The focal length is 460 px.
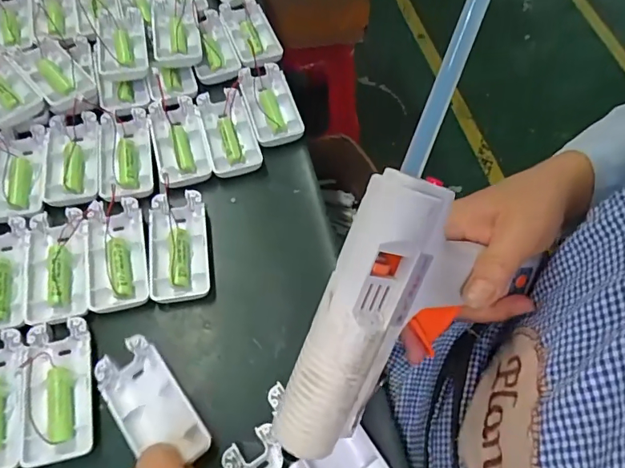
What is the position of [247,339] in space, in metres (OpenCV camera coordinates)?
(-0.049, 0.080, 0.353)

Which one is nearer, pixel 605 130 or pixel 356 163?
pixel 605 130

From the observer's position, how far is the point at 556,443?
0.22 meters

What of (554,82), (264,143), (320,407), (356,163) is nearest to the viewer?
(320,407)

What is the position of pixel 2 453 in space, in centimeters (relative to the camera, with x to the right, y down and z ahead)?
(-20.4, 14.5, 30.5)

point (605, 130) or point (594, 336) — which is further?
point (605, 130)

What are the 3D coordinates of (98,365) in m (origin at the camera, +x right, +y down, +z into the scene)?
(-0.151, 0.093, 0.328)

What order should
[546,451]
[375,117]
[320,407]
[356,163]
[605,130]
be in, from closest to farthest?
1. [546,451]
2. [320,407]
3. [605,130]
4. [356,163]
5. [375,117]

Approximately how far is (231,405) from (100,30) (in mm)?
387

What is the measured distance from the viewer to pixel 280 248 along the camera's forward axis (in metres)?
0.39

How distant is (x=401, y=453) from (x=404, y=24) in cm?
150.0

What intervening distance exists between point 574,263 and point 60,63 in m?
0.47

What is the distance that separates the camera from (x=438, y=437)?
1.116 feet

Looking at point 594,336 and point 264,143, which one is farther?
point 264,143

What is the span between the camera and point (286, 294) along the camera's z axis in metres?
0.37

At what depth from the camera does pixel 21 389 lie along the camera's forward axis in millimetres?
318

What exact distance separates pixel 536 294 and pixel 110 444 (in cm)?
29.9

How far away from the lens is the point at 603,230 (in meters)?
0.26

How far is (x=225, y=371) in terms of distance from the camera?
34.4 cm

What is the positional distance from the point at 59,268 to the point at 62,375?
0.277 ft

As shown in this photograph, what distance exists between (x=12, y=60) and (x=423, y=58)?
1.43m

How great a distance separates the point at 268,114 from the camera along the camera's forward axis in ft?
1.40

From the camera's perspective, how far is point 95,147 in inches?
16.31
